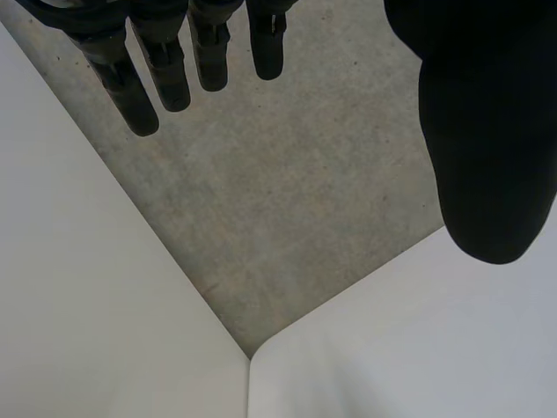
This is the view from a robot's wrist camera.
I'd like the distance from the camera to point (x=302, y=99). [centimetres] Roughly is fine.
61 centimetres.
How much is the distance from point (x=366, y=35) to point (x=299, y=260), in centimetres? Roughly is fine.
42 centimetres.
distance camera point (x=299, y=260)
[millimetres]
656 millimetres.
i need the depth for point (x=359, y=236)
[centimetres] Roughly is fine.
66 centimetres.
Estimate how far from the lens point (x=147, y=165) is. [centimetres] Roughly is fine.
60 centimetres.
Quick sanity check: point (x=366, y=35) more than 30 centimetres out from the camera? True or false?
True.
